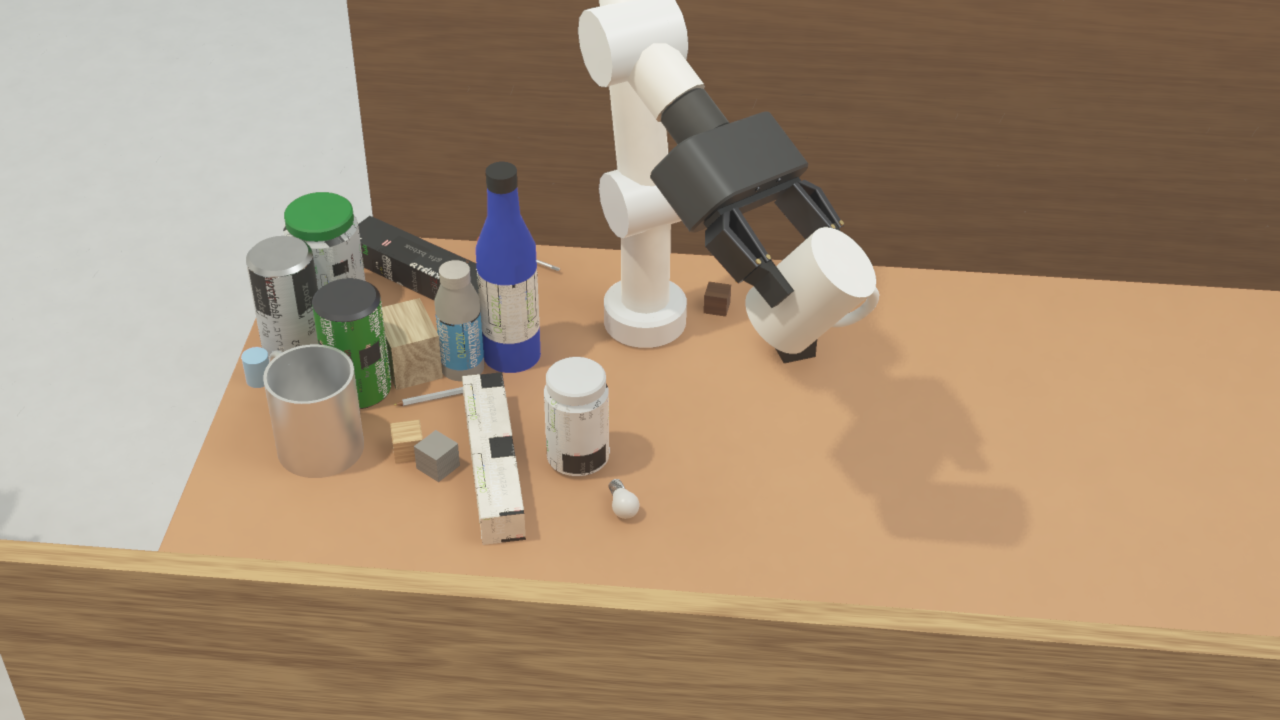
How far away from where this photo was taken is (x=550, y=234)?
236.4 cm

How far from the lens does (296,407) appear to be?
1579mm

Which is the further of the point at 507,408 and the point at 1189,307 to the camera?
the point at 1189,307

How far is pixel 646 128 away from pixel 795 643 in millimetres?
634

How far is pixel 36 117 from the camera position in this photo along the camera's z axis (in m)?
3.719

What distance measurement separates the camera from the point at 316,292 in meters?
1.663

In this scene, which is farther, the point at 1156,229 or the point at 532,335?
the point at 1156,229

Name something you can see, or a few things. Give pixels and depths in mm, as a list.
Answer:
- can (356, 333): 1645 mm
- box (493, 459): 1607 mm

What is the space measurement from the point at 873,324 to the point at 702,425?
24.4 centimetres

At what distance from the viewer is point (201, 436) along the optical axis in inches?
116.61

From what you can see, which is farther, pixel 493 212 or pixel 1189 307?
pixel 1189 307

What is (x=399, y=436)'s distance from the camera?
164.1cm

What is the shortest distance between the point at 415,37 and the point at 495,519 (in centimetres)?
85.1

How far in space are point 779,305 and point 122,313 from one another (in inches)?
83.37

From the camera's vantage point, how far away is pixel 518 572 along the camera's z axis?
1549mm

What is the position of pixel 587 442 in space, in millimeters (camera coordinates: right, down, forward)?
(-49, 78, 1608)

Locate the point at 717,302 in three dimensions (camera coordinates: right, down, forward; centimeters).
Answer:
(8.2, -6.1, 181.5)

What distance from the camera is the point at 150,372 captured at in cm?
308.8
